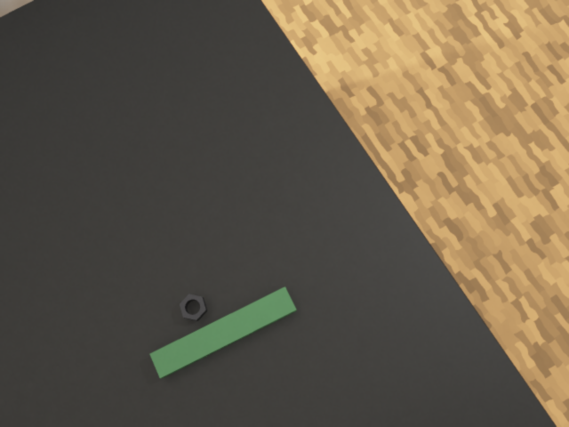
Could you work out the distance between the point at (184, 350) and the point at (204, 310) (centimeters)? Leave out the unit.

4.7

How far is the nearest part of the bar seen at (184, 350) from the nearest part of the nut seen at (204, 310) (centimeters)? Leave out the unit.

1.0

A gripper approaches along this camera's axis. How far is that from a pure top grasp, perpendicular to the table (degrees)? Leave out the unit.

15

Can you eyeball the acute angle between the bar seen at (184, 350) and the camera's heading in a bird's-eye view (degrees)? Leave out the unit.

64

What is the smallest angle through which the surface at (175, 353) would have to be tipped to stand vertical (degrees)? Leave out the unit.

90

